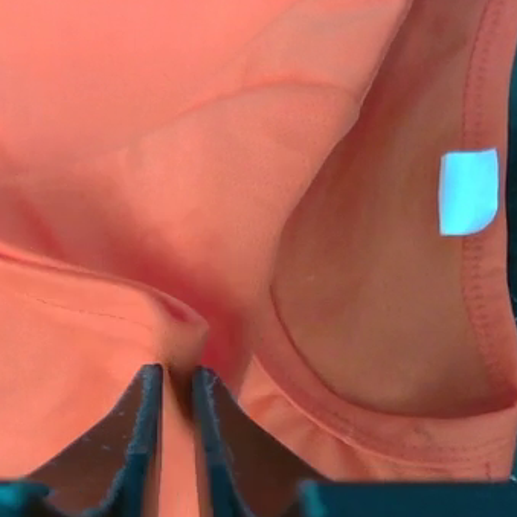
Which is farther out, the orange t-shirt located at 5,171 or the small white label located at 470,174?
orange t-shirt

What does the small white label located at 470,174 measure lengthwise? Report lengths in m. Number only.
0.025

